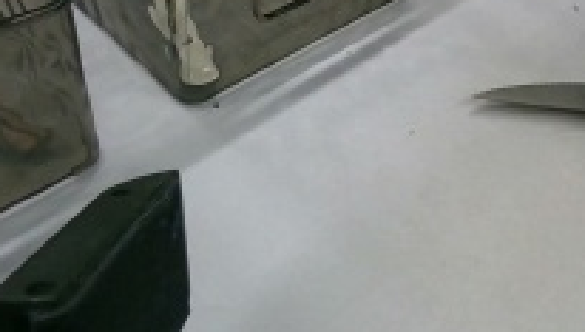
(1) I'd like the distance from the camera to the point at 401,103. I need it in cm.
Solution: 28.1 centimetres
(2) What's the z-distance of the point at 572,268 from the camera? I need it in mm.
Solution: 232 millimetres
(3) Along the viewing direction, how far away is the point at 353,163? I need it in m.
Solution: 0.257 metres
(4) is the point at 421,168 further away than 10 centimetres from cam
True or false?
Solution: true
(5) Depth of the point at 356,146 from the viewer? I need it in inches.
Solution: 10.4 inches
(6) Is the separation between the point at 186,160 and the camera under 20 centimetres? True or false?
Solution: false
